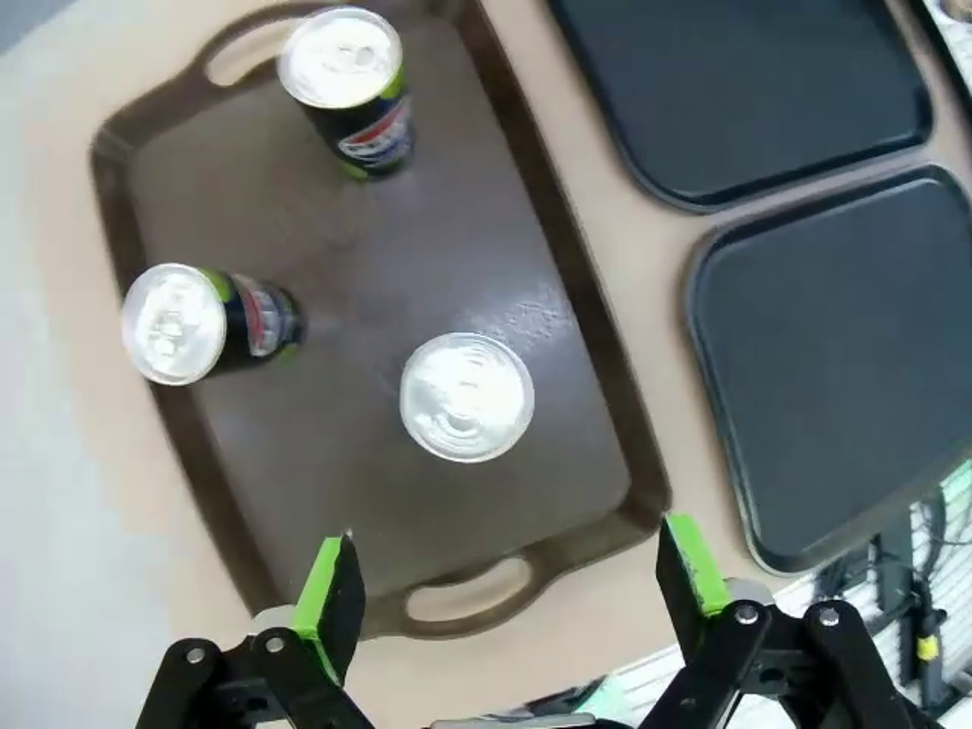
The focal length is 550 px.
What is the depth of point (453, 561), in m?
0.347
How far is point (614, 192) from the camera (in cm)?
33.4
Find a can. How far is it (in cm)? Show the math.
Location: (467, 398)
Edge pixels: (400, 397), (533, 397)
Apparent size = 533 − 400 = 133 px
Real size ≈ 5.3 cm
Distance = focal length × real size / apparent size = 550 × 5.3 / 133 = 21.9 cm
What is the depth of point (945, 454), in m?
0.365
